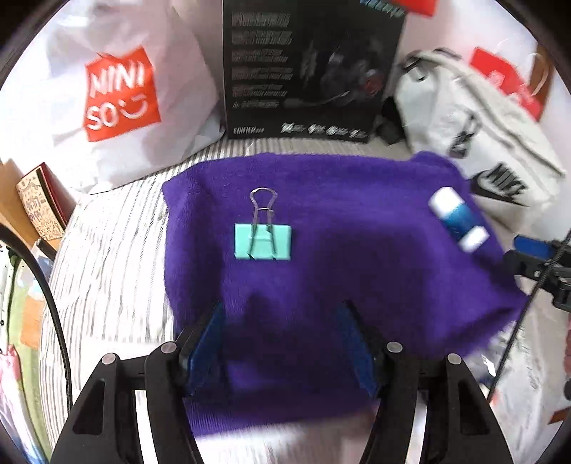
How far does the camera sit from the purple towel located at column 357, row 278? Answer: 16.7 cm
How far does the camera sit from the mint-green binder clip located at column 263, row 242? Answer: 16.5 cm
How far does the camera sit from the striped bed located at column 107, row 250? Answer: 17.2 cm
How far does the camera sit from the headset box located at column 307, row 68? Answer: 18.9 cm
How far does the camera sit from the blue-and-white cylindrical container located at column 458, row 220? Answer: 17.9 cm
